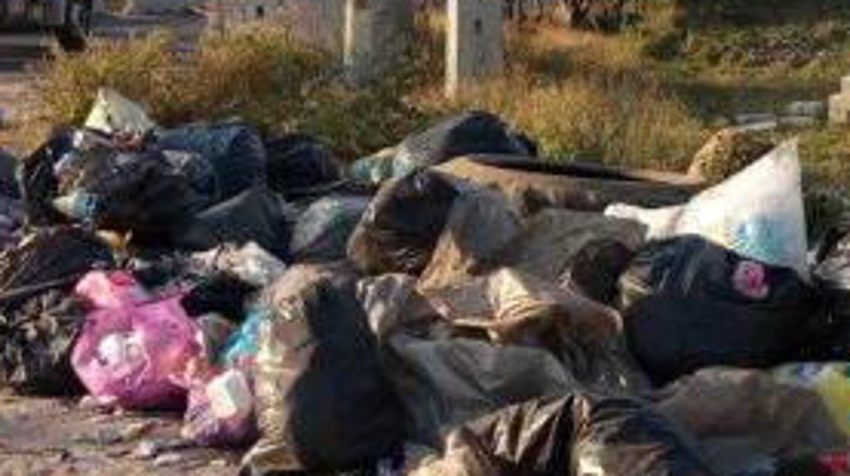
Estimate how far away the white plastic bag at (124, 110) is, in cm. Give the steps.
Edge pixels: (92, 102), (154, 130)
True size: about 35.4 cm
Size in the image = sqrt((154 - 92)^2 + (130 - 102)^2) = 68 px
Focal length: about 1670 px
Depth = focal length * true size / size in the image = 1670 * 35.4 / 68 = 869.4 cm
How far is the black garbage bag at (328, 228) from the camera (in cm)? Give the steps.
Edge pixels: (291, 260), (368, 198)
True size: about 37.3 cm
Size in the image = sqrt((368 - 291)^2 + (260 - 198)^2) = 99 px
Depth = focal length * true size / size in the image = 1670 * 37.3 / 99 = 629.2 cm
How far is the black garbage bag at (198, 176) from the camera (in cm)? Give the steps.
Edge pixels: (172, 149), (221, 200)
True size: about 30.8 cm
Size in the image = sqrt((221 - 172)^2 + (200 - 149)^2) = 71 px
Depth = focal length * true size / size in the image = 1670 * 30.8 / 71 = 724.5 cm
